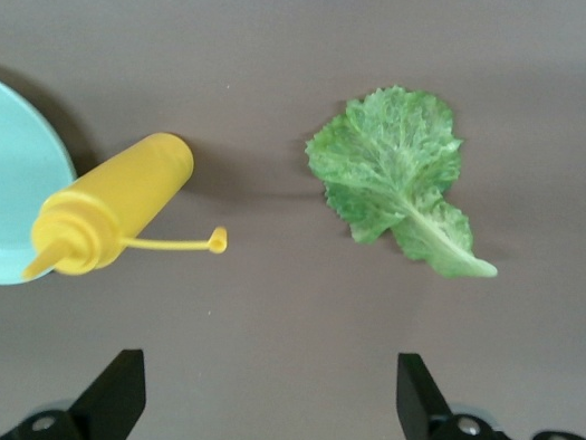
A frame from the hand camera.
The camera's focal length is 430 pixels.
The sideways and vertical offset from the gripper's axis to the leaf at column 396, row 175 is 8 centimetres to the right and 6 centimetres up.
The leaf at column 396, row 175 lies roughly 20 centimetres from the fingertips.
